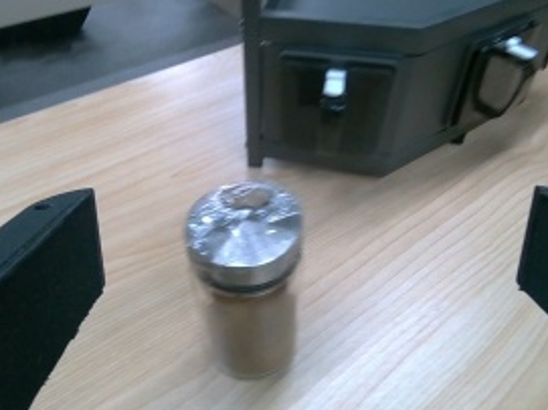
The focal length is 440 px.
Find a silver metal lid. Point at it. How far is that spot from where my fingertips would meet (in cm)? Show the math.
Where the fingertips would meet: at (300, 201), depth ~ 11.2 cm
Silver metal lid: at (243, 277), depth ~ 19.3 cm
Forward = object depth - fingertip depth = 19.3 - 11.2 = 8.1 cm
Right of the fingertips ~ -1.7 cm
Down from the fingertips ~ 3.9 cm
Straight-line distance = sqrt(forward**2 + right**2 + down**2) = sqrt(8.1**2 + (-1.7)**2 + 3.9**2) = 9.1 cm
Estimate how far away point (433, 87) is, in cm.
32.5
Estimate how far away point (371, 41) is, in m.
0.288
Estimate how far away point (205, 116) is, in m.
0.445
